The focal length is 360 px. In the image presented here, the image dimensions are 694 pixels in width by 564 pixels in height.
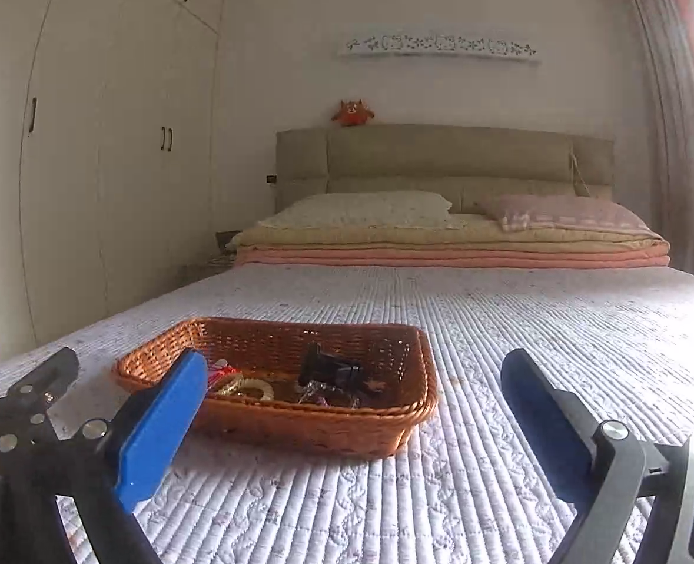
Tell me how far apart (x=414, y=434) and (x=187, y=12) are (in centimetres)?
230.4

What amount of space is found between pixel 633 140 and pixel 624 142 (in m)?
0.08

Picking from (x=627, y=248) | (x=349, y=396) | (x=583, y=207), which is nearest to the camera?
(x=349, y=396)

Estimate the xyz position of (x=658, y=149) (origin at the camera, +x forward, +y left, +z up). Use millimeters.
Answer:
(1497, -1912, 768)

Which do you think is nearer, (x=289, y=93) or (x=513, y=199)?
(x=513, y=199)

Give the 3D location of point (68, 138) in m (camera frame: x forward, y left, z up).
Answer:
(0.995, 1.066, 0.515)

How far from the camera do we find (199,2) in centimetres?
160.0

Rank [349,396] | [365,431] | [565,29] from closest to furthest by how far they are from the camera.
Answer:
[365,431]
[349,396]
[565,29]

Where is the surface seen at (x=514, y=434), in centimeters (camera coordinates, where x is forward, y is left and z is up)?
(28.6, -15.0, -14.2)

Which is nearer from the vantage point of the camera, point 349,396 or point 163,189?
point 349,396

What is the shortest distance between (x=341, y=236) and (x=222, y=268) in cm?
80.5

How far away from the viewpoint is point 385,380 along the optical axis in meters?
0.39

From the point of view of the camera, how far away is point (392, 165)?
1735 mm

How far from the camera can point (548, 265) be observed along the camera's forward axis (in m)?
1.13

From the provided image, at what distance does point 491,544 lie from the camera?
0.562ft

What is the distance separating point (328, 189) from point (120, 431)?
1.81 meters

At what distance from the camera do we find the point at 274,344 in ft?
1.38

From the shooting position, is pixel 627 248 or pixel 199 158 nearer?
pixel 627 248

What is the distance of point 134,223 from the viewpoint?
57.57 inches

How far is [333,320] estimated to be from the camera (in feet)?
2.12

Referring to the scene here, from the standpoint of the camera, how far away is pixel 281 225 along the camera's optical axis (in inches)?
51.95

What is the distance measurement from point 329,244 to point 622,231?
1138 mm

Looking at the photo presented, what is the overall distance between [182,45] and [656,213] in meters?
3.00
